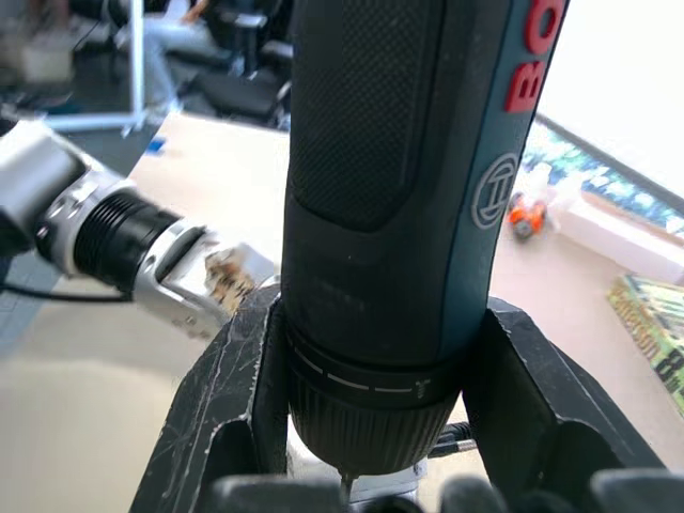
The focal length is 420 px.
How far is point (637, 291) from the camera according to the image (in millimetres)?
479

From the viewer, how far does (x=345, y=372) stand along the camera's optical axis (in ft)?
0.23

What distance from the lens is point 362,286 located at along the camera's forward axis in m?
0.06

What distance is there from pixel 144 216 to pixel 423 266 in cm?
21.6

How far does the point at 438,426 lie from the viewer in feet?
0.27

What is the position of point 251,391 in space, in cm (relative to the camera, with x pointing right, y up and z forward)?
(-1.3, -2.0, 6.1)

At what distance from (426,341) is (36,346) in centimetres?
32.0

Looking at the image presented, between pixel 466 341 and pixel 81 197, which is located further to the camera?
pixel 81 197

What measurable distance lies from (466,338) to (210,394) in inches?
1.71

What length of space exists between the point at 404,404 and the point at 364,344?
1.5 cm

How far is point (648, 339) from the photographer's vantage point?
43.9 cm

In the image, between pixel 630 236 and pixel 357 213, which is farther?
pixel 630 236

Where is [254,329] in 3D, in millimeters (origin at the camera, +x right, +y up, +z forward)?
(-15, -13, 73)

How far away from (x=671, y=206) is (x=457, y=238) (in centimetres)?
71.6

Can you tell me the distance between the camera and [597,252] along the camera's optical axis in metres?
0.64

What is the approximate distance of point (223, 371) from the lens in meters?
0.07

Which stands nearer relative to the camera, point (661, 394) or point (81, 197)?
point (81, 197)

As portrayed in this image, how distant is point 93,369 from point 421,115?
31.0cm

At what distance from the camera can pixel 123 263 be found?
22.6 centimetres

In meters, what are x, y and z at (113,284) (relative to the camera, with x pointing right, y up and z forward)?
(-0.129, -0.018, 0.235)

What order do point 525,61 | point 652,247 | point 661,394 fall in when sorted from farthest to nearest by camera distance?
point 652,247 > point 661,394 > point 525,61

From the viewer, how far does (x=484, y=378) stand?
76 millimetres

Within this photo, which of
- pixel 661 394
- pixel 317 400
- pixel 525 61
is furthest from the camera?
pixel 661 394
